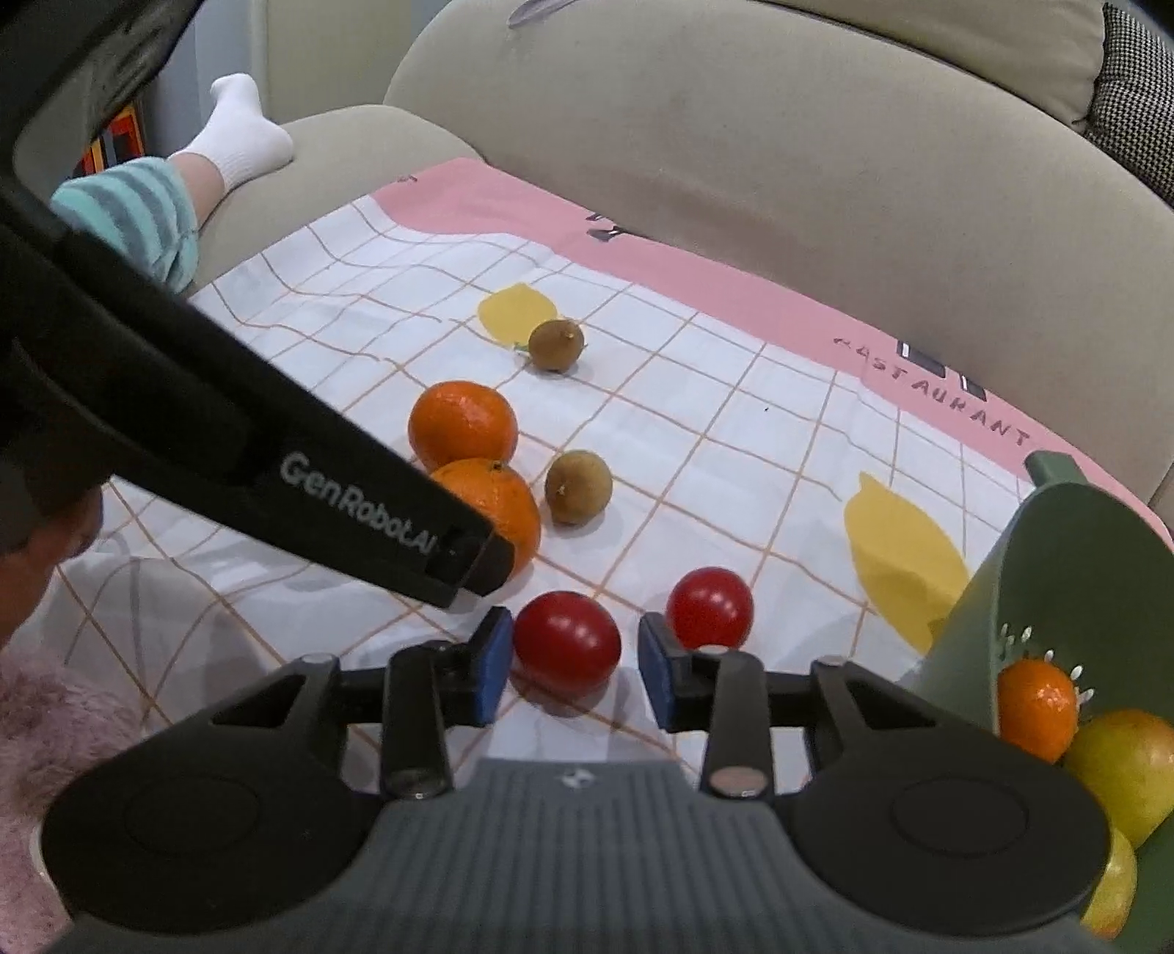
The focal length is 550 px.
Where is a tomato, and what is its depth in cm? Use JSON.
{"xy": [564, 637], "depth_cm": 13.4}
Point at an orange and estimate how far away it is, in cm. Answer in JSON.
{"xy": [458, 419], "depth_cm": 19.9}
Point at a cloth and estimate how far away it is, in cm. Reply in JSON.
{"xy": [739, 409], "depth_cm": 26.9}
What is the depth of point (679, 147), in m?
0.411
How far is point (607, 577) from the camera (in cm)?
19.7
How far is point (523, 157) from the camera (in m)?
0.489
